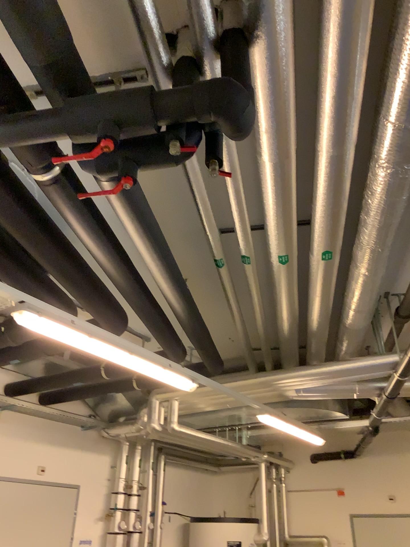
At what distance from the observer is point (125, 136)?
4.61 feet

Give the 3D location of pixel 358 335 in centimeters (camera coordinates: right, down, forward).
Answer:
(134, 58, 394)

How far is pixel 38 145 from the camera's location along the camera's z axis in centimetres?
161

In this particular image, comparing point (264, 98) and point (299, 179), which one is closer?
point (264, 98)

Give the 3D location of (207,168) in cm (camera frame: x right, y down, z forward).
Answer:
(1, -43, 197)

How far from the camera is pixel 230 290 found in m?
3.63

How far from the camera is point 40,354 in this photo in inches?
144

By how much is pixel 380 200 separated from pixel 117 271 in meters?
1.42

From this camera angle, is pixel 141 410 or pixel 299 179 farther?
pixel 141 410

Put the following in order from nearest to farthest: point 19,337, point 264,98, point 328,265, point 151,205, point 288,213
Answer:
1. point 264,98
2. point 288,213
3. point 151,205
4. point 328,265
5. point 19,337

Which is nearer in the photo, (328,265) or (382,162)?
(382,162)

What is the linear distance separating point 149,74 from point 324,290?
6.96 feet

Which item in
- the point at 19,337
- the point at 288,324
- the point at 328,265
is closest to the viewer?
the point at 328,265

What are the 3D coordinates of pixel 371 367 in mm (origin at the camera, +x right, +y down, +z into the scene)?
(1457, 866, 3963)

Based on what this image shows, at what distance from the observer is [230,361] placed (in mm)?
4316

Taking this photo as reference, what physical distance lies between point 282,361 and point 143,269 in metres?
2.70

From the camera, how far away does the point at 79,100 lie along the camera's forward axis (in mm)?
1437

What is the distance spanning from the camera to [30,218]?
6.99ft

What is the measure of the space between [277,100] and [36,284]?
1.65 m

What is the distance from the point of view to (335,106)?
187cm

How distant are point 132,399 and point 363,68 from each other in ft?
13.0

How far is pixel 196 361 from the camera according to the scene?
360 centimetres

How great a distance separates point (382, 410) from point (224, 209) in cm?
321
